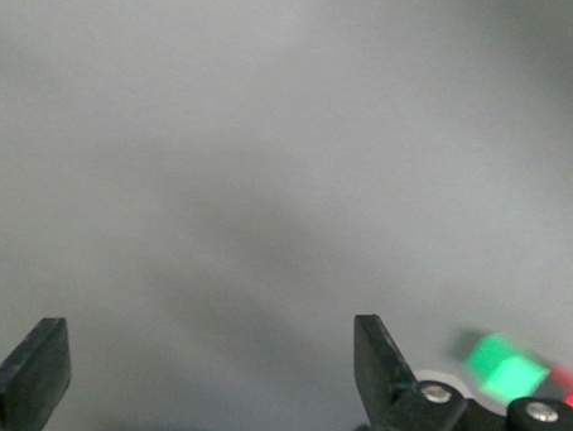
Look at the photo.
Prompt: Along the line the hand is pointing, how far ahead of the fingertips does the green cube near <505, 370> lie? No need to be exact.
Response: around 0.25m

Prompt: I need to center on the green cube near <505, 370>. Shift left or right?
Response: right

